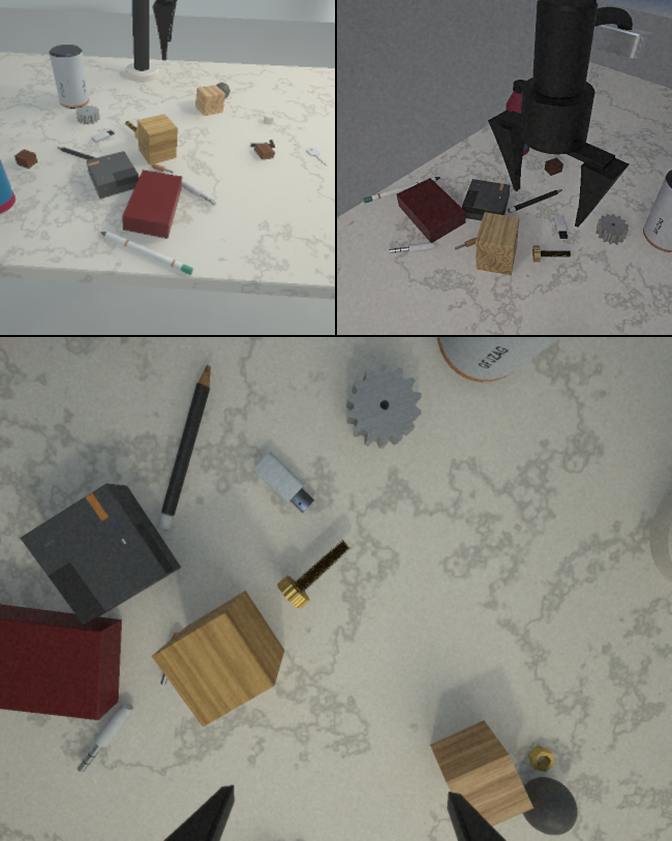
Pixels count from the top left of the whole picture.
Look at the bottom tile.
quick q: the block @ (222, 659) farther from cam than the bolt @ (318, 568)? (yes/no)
no

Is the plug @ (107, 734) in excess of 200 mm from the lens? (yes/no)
yes

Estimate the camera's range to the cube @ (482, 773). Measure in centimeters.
29 cm

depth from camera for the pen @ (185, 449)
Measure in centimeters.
28 cm

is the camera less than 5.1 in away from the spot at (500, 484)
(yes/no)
no

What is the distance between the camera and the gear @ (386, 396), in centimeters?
27 cm

